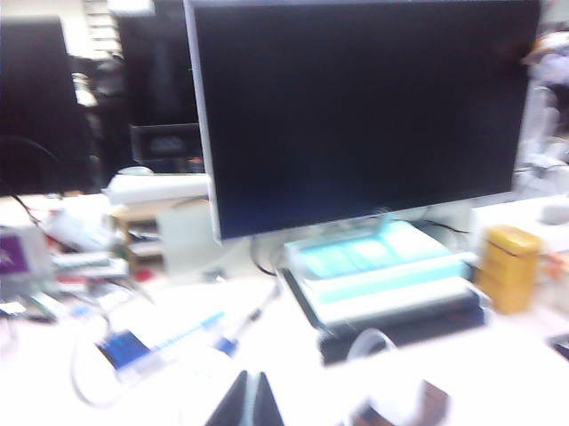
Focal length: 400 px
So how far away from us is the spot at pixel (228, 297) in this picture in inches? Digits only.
30.6
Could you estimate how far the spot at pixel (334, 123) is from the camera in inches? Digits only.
22.2
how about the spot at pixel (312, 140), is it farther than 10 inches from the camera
Yes
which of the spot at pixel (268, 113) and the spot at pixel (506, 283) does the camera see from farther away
spot at pixel (506, 283)
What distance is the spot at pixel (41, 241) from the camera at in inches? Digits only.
29.7
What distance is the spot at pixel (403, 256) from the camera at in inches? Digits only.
27.0
